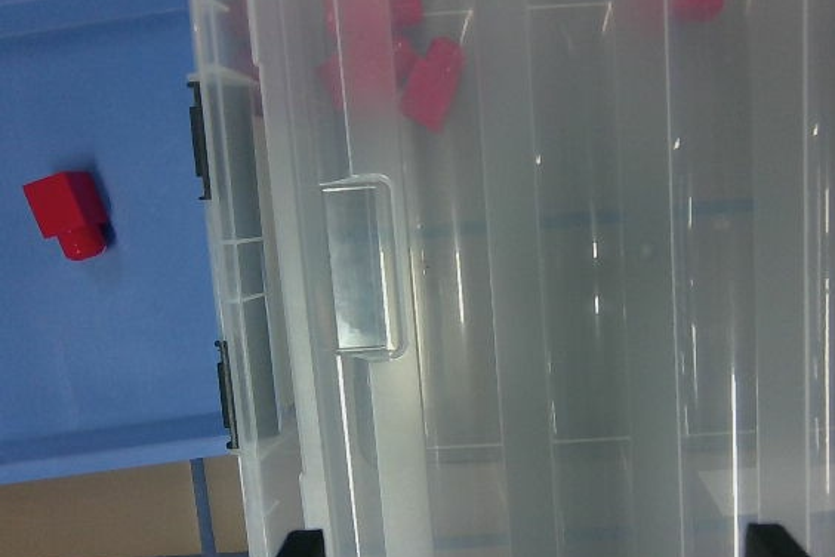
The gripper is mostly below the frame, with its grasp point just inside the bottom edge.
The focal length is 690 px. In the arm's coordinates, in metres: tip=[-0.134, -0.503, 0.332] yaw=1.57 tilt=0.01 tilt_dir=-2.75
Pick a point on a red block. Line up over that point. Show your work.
Red block: pixel (64, 199)
Where the gripper would land: (500, 327)
Error right in the image ~ -0.288 m
Error up in the image ~ 0.097 m
Image right, in the arm's axes = (cos(yaw), sin(yaw)) = (cos(1.57), sin(1.57)) = (0.001, 1.000)
Image up, in the arm's axes = (-sin(yaw), cos(yaw)) = (-1.000, 0.001)
Move = error right * image right + error up * image up = -0.288 * (0.001, 1.000) + 0.097 * (-1.000, 0.001) = (-0.097, -0.288) m
Target = tip + move = (-0.134, -0.503) + (-0.097, -0.288) = (-0.231, -0.791) m
Length of the move = sqrt((-0.097)**2 + (-0.288)**2) = 0.304 m
Lined up before the move (within 0.02 m)? 0.304 >= 0.02, so no
